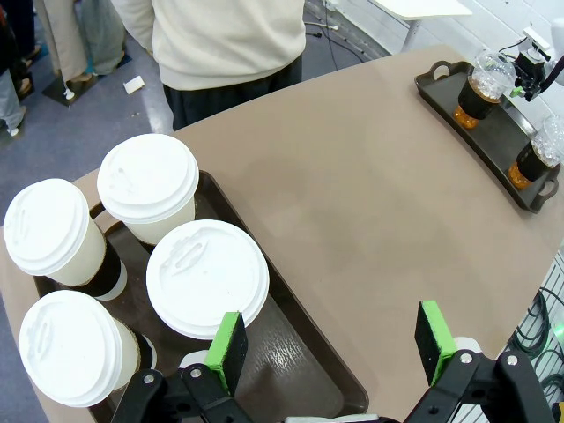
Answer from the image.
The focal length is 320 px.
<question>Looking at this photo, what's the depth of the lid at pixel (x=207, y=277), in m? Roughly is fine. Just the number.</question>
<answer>0.23</answer>
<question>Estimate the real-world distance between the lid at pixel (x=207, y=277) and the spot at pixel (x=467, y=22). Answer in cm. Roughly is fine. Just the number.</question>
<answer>190</answer>
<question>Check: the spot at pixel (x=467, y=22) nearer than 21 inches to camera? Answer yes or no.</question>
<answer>No</answer>
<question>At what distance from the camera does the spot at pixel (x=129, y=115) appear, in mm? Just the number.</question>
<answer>1576</answer>
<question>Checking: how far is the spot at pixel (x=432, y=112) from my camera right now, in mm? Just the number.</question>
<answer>596</answer>
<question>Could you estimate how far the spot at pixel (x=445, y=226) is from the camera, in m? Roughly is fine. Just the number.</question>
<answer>0.48</answer>
